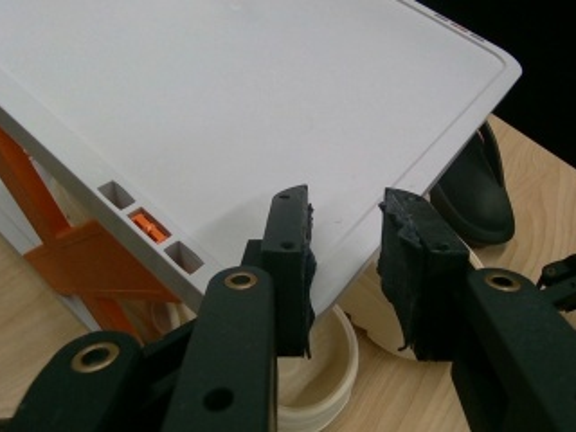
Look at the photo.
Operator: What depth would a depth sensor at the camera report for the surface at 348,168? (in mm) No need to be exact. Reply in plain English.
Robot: Close to 130 millimeters.
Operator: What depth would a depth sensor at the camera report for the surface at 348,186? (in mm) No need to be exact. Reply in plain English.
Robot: Close to 122 millimeters.
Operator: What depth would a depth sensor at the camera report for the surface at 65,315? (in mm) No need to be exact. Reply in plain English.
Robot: Close to 249 millimeters.
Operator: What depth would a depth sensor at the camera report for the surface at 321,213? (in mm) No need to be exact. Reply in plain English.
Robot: Close to 109 millimeters.
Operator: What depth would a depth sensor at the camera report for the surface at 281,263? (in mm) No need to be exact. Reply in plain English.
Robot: Close to 74 millimeters.
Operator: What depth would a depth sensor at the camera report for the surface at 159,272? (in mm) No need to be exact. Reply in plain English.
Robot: Close to 90 millimeters.
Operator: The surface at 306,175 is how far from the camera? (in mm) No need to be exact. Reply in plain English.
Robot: It's roughly 122 millimeters from the lens.
